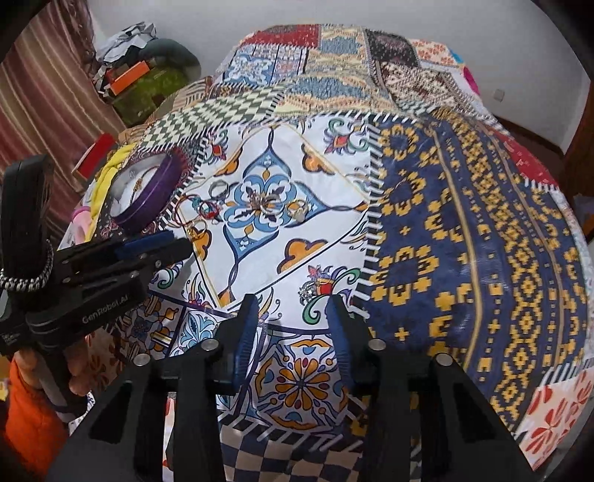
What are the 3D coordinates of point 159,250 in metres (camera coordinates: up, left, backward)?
(-0.004, 0.094, -0.148)

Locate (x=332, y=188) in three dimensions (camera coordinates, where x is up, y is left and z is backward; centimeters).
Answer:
(5.0, -3.7, -19.3)

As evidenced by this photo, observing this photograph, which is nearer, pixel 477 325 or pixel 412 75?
pixel 477 325

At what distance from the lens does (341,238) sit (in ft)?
0.565

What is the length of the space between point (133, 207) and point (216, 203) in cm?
9.4

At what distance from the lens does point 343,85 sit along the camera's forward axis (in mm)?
297

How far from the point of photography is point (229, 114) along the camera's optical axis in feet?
0.825

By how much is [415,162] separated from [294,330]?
16.7 centimetres

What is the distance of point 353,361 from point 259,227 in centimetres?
14.0

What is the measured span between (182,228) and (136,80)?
153.1 centimetres

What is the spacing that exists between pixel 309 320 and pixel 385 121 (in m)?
0.198

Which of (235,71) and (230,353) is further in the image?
(235,71)

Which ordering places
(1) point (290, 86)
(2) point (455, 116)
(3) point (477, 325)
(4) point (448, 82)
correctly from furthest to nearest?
(4) point (448, 82) > (1) point (290, 86) > (2) point (455, 116) > (3) point (477, 325)

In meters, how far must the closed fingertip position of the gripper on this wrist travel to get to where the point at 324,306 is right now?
0.028

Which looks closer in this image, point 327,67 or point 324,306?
point 324,306

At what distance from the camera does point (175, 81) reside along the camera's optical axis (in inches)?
47.13

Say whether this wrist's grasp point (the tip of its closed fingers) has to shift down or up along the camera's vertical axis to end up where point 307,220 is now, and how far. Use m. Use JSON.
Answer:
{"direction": "up", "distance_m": 0.057}

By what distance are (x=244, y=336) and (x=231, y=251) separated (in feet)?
0.345

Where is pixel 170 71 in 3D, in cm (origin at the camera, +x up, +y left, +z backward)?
(123.7, 84.4, -111.5)

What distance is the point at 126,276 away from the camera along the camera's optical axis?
101mm

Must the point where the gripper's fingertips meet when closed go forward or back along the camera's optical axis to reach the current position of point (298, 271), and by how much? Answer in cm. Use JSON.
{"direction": "forward", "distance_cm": 3.6}

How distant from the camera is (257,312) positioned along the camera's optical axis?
0.111 meters

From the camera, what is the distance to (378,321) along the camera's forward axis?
0.353ft

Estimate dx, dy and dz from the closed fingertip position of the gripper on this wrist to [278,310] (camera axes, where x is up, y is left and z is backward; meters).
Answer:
(-0.008, 0.008, -0.023)

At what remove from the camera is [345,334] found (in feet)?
0.276

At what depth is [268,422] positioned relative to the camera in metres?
0.103

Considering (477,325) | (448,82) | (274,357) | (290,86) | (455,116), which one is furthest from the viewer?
(448,82)
